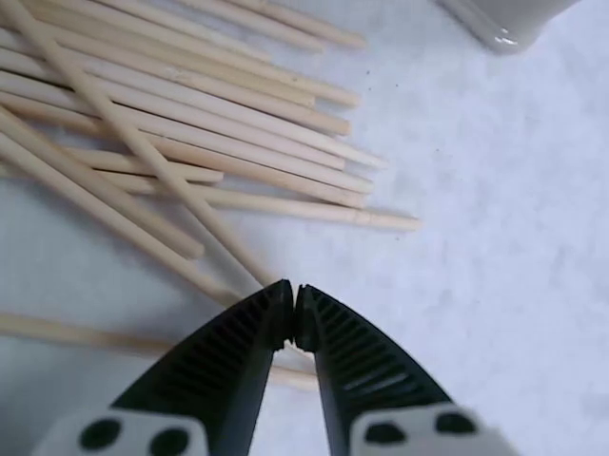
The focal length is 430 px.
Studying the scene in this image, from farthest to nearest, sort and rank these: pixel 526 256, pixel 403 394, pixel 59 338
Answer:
pixel 526 256, pixel 59 338, pixel 403 394

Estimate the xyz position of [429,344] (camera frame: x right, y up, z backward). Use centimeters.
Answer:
(4.3, -4.3, -15.9)

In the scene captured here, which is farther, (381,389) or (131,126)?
(131,126)

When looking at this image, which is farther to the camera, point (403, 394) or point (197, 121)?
point (197, 121)

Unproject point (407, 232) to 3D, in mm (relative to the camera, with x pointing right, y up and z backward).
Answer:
(35, -1, -161)

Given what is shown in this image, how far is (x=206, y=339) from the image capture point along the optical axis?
102 mm

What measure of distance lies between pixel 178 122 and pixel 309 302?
0.232 feet

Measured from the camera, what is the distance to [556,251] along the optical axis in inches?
7.07

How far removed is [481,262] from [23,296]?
15.6cm

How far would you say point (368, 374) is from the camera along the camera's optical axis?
9.1 cm

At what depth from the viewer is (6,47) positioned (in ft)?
0.40

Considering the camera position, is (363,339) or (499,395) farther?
(499,395)

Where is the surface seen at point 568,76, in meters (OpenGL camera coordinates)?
(0.112, 0.067, -0.190)

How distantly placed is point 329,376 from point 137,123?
9.3 cm

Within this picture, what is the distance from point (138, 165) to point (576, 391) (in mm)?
191

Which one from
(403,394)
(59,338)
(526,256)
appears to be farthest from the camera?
(526,256)

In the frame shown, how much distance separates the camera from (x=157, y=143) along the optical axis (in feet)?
0.43

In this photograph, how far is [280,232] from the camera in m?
0.15

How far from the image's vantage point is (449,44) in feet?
0.57

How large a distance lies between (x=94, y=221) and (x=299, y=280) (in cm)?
6.6

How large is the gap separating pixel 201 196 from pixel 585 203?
0.16 m

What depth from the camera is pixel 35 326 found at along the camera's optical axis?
12.1cm

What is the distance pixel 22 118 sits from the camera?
0.13 metres
